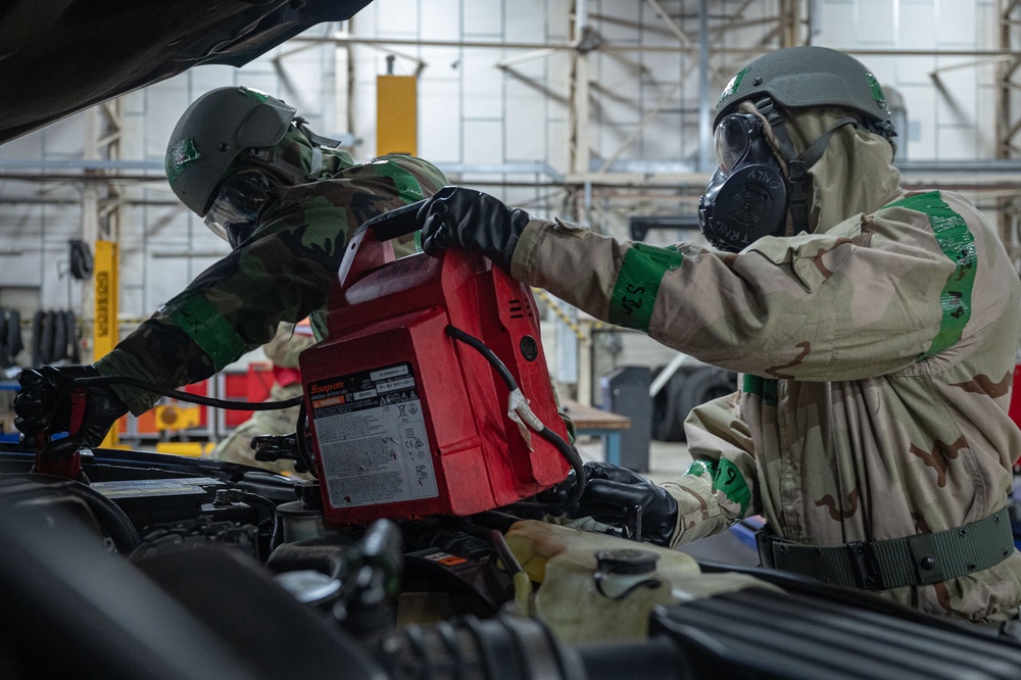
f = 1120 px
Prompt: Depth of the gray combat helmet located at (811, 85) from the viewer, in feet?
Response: It's 6.3 feet away.

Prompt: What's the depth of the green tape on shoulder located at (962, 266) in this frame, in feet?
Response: Its depth is about 5.5 feet.

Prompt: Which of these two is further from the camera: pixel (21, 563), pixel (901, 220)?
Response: Pixel (901, 220) sits farther back.

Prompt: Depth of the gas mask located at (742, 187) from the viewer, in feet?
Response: 6.4 feet from the camera.

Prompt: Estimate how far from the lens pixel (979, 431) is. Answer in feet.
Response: Close to 5.9 feet.

